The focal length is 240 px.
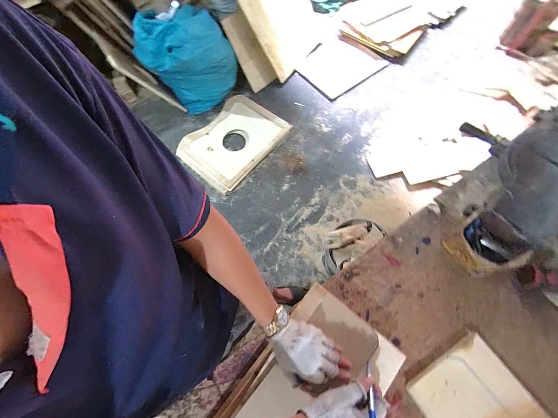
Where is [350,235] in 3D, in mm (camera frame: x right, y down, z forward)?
(304, 111, 1010)

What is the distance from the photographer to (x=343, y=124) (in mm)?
1601

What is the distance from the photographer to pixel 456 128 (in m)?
1.37

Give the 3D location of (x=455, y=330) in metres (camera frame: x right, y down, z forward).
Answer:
(0.380, 0.264, 0.515)

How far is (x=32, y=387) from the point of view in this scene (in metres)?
0.16

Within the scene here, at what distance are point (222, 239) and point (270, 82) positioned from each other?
1728 millimetres

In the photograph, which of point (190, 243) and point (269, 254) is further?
point (269, 254)

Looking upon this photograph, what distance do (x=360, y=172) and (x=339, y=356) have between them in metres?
1.20

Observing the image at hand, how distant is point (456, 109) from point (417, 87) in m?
0.28

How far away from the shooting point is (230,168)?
5.193 ft

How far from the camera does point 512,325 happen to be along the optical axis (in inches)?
20.21

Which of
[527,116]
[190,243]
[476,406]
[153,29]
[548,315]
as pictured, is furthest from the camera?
[153,29]

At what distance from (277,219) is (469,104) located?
1.31 meters

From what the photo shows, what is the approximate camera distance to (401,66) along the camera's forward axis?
5.215 ft

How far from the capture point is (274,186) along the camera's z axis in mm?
1511

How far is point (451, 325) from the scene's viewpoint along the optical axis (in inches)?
20.49

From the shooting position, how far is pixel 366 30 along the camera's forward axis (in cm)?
163.6

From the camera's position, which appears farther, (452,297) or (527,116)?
(527,116)

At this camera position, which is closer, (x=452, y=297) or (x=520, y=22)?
(x=452, y=297)

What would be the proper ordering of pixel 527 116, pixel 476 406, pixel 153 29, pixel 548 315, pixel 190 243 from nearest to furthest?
pixel 190 243, pixel 476 406, pixel 548 315, pixel 527 116, pixel 153 29

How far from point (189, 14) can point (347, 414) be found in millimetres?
1912

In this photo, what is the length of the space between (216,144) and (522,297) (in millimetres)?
1631

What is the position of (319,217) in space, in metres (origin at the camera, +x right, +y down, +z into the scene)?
(0.242, 0.053, 1.412)
